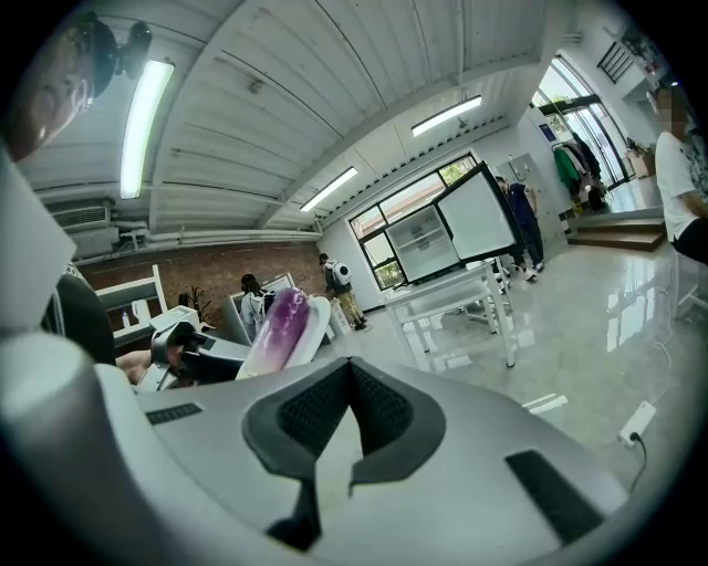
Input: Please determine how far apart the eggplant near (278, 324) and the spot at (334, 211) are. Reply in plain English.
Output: ~15.1 feet
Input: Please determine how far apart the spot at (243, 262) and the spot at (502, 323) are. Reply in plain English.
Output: ~11.9 feet
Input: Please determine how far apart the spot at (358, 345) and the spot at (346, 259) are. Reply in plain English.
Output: ~8.2 feet
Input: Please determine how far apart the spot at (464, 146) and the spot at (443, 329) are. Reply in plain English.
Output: ~13.2 feet
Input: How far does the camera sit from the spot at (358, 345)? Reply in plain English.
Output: It's about 8.8 feet away.
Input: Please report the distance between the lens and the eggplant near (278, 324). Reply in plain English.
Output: About 0.6 feet.
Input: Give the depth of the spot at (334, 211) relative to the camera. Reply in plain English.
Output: Looks like 14.2 feet.
